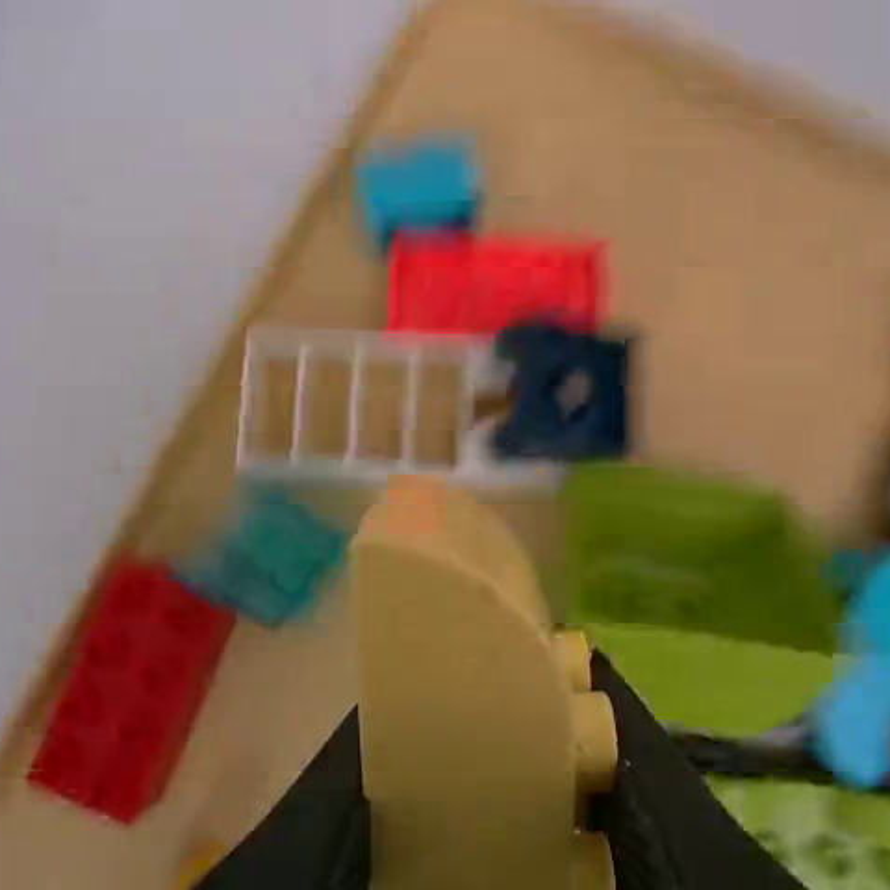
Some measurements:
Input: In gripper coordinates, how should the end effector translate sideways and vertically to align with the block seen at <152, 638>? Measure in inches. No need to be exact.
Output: 3 to the left, 2 down
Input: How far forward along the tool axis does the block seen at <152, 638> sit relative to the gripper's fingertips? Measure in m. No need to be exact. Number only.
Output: 0.07
